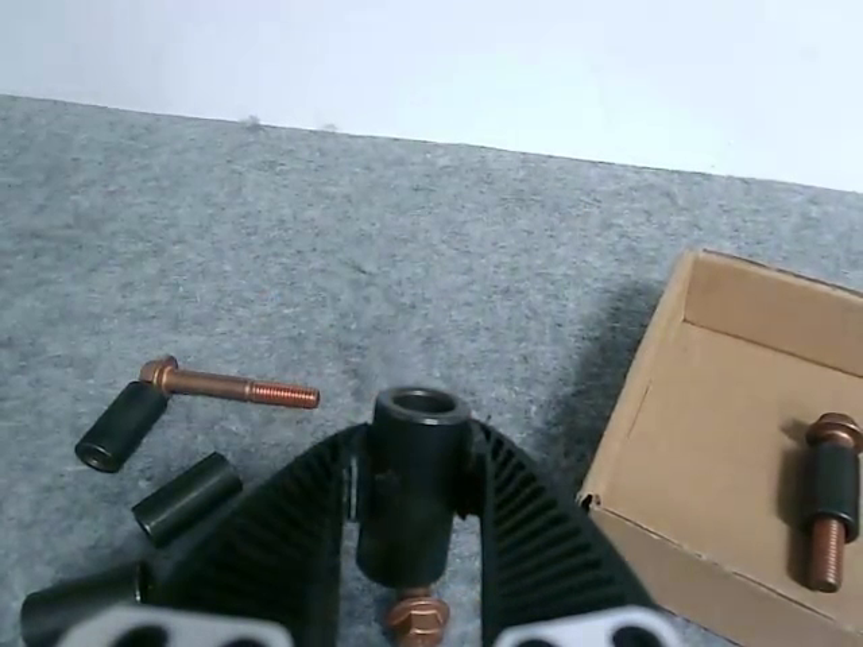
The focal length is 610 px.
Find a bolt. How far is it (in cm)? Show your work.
Pixel: (163, 371)
Endpoints: (142, 368), (314, 407)
Size in the image = √((314 − 142)² + (407 − 368)²) = 176 px
Physical size ≈ 7.4 cm
Depth = focal length × physical size ÷ size in the image = 610 × 7.4 ÷ 176 = 25.6 cm
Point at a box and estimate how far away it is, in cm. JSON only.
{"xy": [750, 351], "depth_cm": 29.5}
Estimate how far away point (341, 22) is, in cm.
42.0
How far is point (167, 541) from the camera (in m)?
0.209
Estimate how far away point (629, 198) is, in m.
0.405
